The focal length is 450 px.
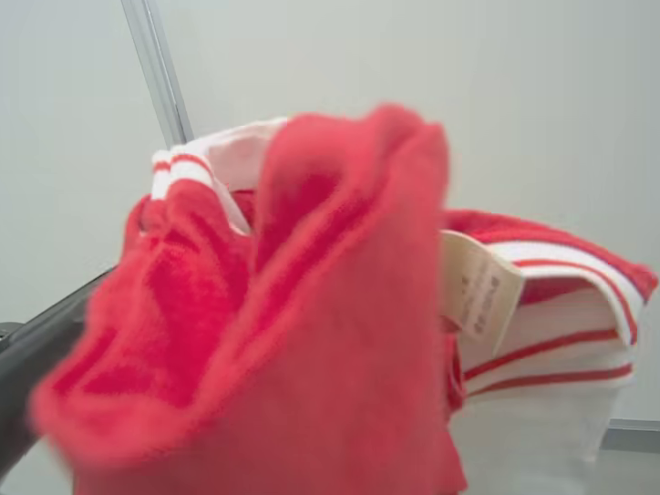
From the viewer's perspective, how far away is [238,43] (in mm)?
916

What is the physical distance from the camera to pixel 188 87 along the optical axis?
39.19 inches

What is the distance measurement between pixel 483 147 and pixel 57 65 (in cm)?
81.5

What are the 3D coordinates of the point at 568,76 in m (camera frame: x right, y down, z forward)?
(0.362, -0.262, 0.710)

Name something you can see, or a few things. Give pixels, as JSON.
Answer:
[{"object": "cloth", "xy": [287, 359]}]

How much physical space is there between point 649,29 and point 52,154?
1015 millimetres

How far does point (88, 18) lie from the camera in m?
0.804

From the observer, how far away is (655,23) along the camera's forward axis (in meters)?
0.651

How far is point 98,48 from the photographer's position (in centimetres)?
81.3

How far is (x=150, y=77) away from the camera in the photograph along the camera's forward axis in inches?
33.76

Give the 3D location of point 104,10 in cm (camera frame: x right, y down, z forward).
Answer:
(-42.9, -45.3, 80.3)

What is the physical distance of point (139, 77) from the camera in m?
0.826

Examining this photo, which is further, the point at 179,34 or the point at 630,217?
the point at 179,34

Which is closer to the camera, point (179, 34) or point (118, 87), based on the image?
point (118, 87)

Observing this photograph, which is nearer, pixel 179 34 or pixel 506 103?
pixel 506 103

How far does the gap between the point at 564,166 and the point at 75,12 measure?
3.022 feet

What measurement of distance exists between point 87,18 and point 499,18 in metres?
0.738

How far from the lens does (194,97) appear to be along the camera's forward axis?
3.269ft
